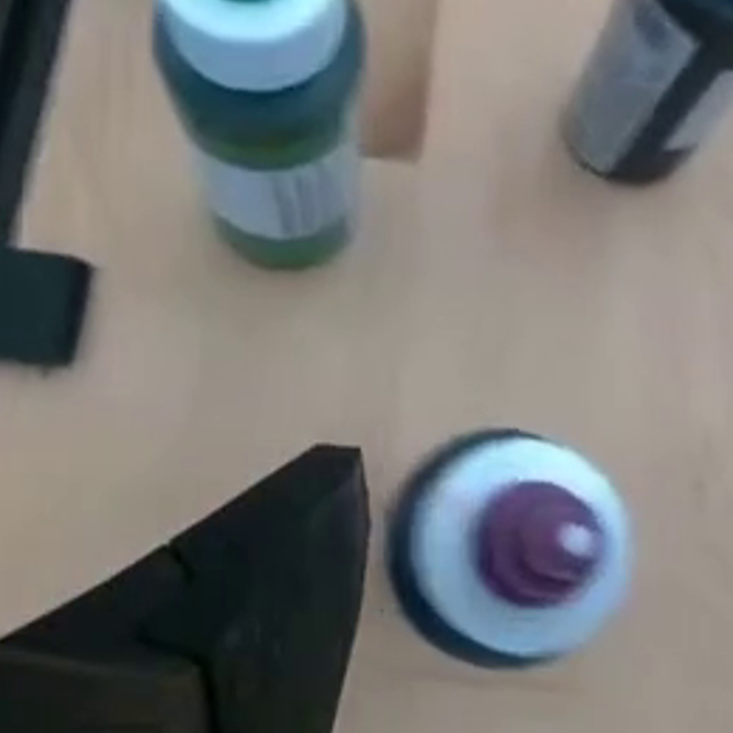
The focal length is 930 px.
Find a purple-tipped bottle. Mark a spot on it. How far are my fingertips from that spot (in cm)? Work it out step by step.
Where the fingertips would meet: pixel (569, 463), depth ≈ 10.9 cm
Purple-tipped bottle: pixel (514, 539), depth ≈ 10.9 cm
Forward = object depth - fingertip depth = 10.9 - 10.9 = 0.0 cm
Right of the fingertips ≈ -0.6 cm
Down from the fingertips ≈ 0.9 cm
Total distance = sqrt(forward^2 + right^2 + down^2) = sqrt(0.0^2 + (-0.6)^2 + 0.9^2) = 1.1 cm
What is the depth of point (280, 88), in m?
0.143
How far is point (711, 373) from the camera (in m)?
0.228
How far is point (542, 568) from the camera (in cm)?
10.7
